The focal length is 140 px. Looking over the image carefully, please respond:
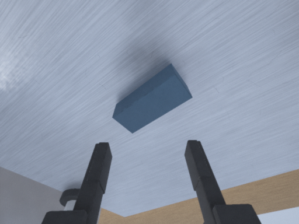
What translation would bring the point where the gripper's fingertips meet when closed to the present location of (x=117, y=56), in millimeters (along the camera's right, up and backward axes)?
(-36, 100, -34)

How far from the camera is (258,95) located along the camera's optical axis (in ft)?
0.669

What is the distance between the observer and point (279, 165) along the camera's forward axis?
316 mm

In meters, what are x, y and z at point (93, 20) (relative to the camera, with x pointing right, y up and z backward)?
(-0.058, 0.093, -0.146)

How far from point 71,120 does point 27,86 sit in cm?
7.0

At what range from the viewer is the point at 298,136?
0.851 feet

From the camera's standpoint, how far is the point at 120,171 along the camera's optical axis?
0.321 m

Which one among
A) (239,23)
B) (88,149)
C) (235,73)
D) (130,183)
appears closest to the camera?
(239,23)

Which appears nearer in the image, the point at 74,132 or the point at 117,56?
the point at 117,56

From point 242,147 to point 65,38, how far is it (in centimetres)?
33.3

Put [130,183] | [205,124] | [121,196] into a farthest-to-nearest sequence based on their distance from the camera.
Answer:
[121,196], [130,183], [205,124]

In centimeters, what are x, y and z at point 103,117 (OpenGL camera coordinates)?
(-7.2, -0.9, -22.5)

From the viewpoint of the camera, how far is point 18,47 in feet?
0.528

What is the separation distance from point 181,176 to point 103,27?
0.329m

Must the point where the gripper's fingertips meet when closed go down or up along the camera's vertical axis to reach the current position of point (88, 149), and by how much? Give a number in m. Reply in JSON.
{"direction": "down", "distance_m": 0.036}

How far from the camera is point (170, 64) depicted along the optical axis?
172 millimetres

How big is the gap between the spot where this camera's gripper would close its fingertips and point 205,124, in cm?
14.1

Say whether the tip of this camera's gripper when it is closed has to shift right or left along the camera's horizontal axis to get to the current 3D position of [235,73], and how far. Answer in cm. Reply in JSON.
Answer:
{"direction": "right", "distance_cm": 11.1}

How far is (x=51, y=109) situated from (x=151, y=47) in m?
0.172

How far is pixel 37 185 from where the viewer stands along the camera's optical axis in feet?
1.526

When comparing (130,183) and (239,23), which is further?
(130,183)

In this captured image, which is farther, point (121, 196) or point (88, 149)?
point (121, 196)

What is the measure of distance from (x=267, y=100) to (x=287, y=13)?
0.110 metres

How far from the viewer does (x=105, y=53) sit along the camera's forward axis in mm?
166

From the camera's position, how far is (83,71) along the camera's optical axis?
17.9 cm

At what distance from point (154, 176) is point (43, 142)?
0.782 ft

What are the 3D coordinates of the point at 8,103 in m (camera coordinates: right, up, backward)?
(-0.204, 0.012, -0.206)
